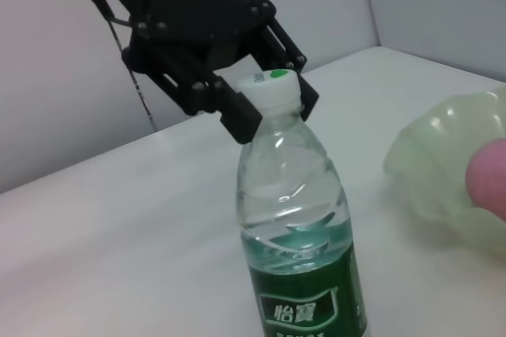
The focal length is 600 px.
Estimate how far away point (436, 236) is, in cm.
44.8
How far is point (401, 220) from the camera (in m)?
0.48
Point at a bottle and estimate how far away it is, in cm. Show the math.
Position in the image: (292, 204)
Edge pixels: (242, 240), (349, 221)
Span in the image = sqrt((349 - 242)^2 + (240 - 221)^2) = 109 px
Real span: about 5.5 cm
Distance = focal length * real span / span in the image = 600 * 5.5 / 109 = 30.3 cm
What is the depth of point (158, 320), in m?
0.44
